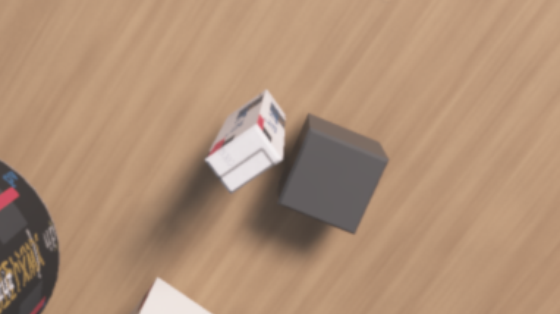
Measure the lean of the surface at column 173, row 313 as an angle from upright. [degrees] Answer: 0
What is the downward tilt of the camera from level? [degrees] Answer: 76
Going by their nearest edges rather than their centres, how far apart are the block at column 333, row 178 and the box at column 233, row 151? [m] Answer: 0.006
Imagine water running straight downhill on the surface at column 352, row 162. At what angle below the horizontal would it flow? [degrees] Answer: 0
